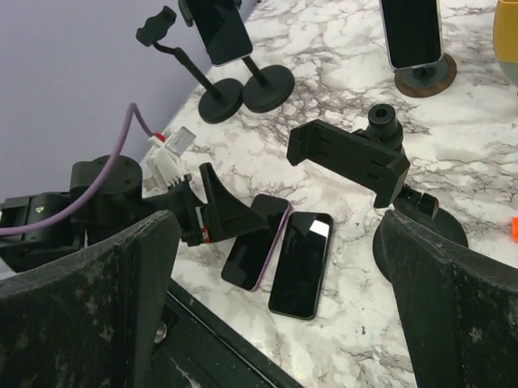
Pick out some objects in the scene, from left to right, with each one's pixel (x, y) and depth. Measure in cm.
- black phone holder: [221, 100], 73.8 cm
- black smartphone: [296, 287], 47.9 cm
- black phone holder: [374, 158], 21.0 cm
- black phone holder: [427, 80], 54.6 cm

